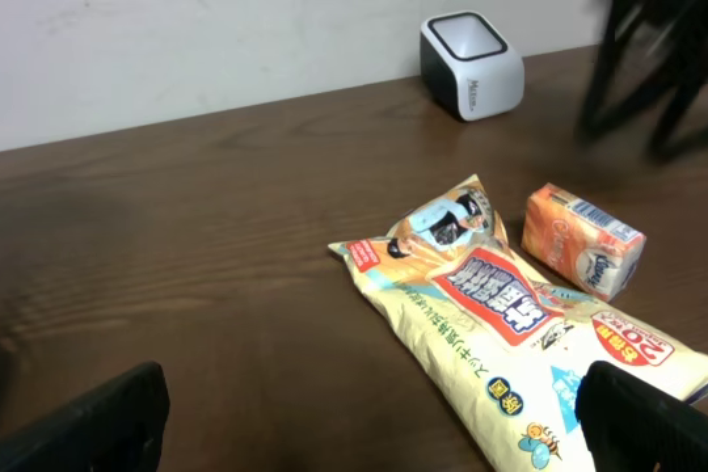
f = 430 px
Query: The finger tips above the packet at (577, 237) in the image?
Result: No.
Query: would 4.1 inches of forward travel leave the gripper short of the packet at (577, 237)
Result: Yes.
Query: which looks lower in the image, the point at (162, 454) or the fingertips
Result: The point at (162, 454).
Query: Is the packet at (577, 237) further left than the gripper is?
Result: No.
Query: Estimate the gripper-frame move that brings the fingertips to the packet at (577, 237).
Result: Right by 5.4 inches, down by 1.9 inches, forward by 6.9 inches.
